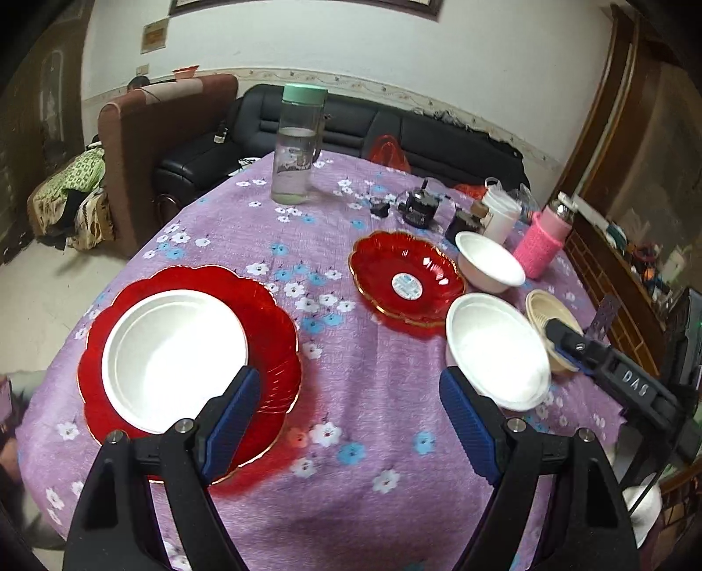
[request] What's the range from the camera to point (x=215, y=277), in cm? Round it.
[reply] Its depth is about 24 cm.
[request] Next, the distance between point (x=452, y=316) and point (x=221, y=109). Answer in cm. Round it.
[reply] My estimate is 178 cm.
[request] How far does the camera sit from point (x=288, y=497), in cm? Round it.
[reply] Estimated at 16 cm.
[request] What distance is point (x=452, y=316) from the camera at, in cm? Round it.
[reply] Somewhere near 26 cm.
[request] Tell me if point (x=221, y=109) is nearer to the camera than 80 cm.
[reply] No.
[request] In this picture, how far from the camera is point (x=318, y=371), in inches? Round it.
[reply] Approximately 10 in.
